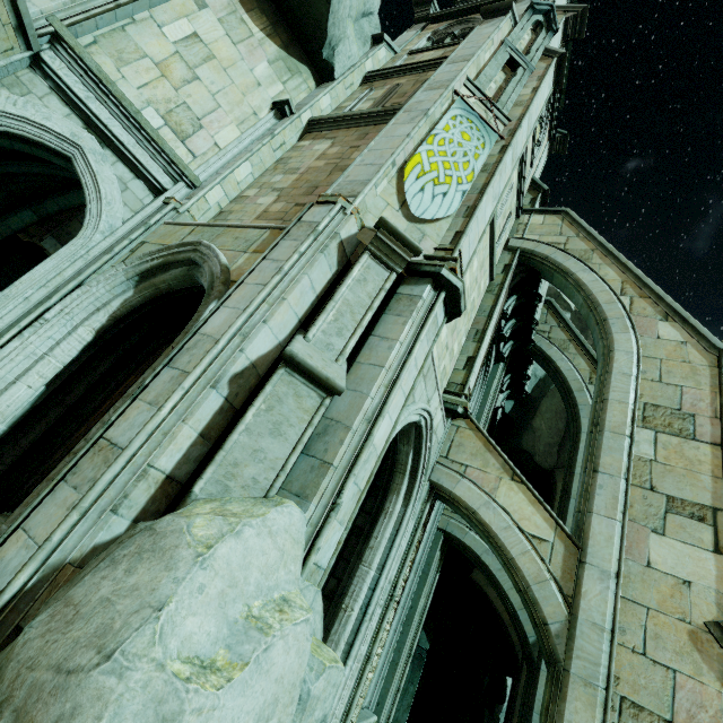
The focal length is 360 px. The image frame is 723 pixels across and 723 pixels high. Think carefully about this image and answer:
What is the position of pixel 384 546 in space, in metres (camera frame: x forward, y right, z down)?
(7.20, 0.46, 3.68)

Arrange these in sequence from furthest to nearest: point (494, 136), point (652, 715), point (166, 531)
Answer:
point (494, 136), point (652, 715), point (166, 531)

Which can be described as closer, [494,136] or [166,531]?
[166,531]

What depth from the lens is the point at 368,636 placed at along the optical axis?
656 cm

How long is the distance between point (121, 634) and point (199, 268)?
532cm

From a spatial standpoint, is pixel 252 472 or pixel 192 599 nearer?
pixel 192 599

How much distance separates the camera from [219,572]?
257cm

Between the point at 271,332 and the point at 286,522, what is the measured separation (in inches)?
89.1

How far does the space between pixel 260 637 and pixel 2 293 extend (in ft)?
23.9

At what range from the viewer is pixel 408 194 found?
6426mm

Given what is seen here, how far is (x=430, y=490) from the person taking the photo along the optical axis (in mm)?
8031

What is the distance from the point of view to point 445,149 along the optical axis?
7.31 meters

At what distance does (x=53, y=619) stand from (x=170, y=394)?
2.03m

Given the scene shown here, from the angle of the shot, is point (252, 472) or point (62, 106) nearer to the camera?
point (252, 472)

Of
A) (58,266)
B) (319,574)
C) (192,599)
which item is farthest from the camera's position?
(58,266)

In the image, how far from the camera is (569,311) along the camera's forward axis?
21.1 m

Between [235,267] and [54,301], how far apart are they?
3.38 metres

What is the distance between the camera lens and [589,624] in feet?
19.3

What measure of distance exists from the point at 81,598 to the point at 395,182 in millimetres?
6832

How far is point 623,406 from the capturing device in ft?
26.0

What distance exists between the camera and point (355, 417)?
452 cm

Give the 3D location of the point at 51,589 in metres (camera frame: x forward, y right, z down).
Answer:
(3.00, -2.57, 1.89)

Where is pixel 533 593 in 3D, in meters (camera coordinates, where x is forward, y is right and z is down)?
(6.39, 3.04, 4.10)
